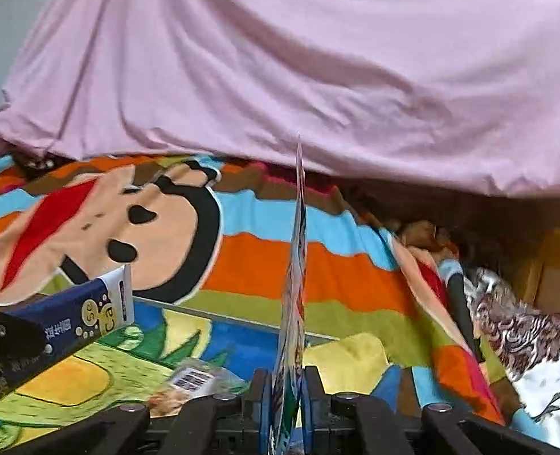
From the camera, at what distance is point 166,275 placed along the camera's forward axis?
0.498 meters

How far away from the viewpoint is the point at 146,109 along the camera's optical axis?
2.565ft

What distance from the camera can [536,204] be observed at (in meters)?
0.606

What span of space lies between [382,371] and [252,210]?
1.005 feet

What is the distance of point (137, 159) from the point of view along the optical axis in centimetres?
70.3

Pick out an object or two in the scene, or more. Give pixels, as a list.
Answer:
- flat white snack pouch (293, 292)

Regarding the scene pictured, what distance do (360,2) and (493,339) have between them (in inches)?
22.60

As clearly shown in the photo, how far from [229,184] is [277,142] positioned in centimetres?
11.2

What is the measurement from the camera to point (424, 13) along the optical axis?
600 millimetres

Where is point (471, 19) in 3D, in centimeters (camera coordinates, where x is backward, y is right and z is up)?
(-56.4, 29.6, 33.5)

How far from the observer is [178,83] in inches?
31.04

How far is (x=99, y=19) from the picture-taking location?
0.890 meters

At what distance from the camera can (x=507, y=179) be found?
0.546 m

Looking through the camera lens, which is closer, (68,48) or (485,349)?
(485,349)

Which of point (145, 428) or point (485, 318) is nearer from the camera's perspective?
point (145, 428)

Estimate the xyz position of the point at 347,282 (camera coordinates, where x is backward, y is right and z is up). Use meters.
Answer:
(-0.485, 0.078, -0.063)

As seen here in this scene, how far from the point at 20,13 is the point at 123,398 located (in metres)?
1.327

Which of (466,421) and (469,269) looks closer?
(466,421)
